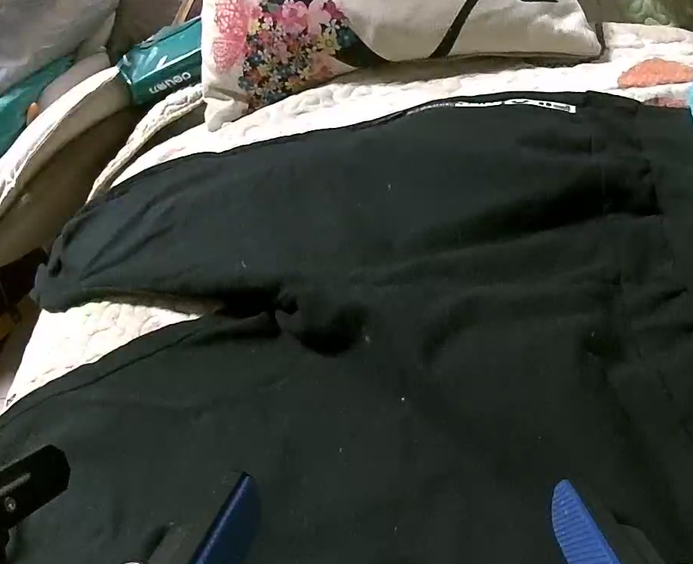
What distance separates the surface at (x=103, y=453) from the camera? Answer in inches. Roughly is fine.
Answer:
around 8 inches
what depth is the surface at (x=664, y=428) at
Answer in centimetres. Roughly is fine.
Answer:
around 12 centimetres
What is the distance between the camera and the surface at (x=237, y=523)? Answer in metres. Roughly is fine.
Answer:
around 0.09 metres
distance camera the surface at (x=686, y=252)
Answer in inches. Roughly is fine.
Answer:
around 7 inches
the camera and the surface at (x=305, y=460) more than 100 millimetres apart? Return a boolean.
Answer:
true
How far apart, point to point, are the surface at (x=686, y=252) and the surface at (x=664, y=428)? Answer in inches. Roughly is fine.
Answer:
around 3 inches
